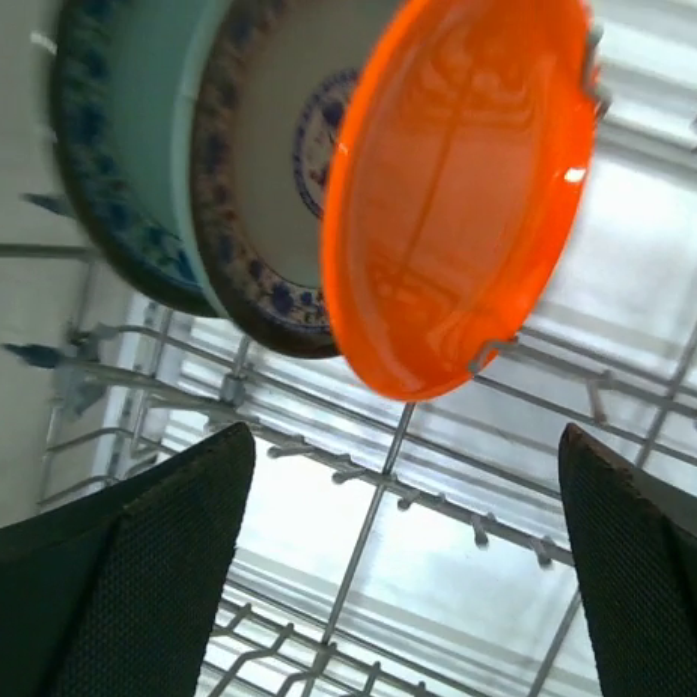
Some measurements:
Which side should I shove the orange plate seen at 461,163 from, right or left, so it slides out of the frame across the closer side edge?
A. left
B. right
A. left

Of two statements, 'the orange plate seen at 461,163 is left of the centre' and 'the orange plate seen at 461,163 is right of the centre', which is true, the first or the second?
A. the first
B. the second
B. the second

